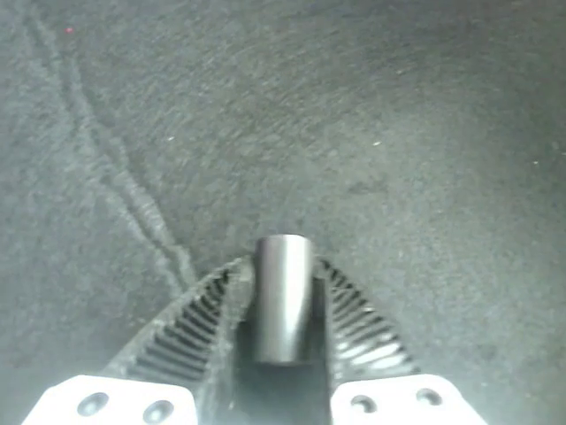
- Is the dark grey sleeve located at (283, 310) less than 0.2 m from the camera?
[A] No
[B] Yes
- [B]
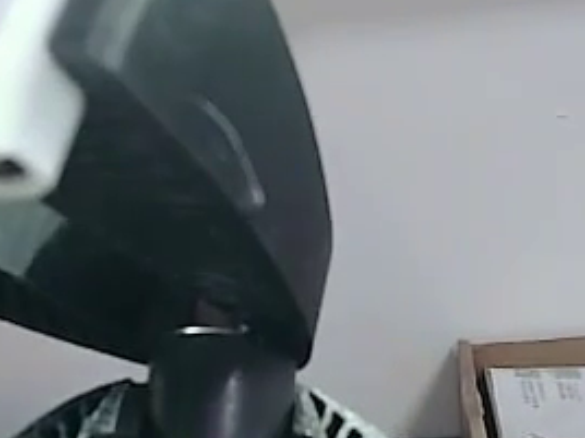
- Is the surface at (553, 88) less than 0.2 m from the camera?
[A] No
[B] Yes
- [A]
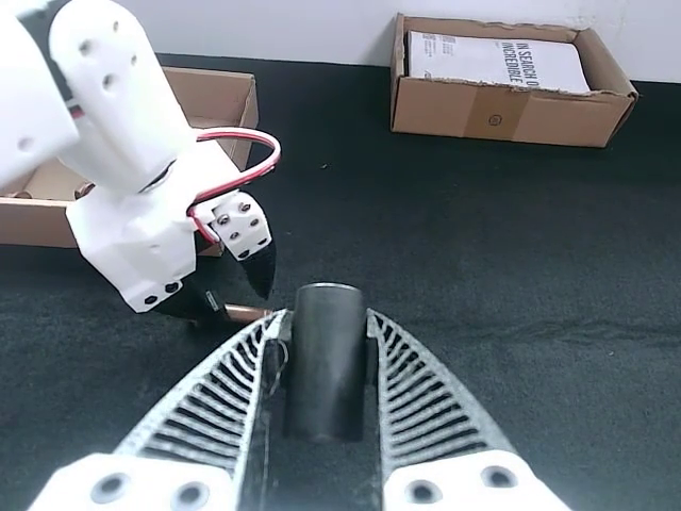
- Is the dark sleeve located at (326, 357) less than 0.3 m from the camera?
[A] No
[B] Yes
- [B]
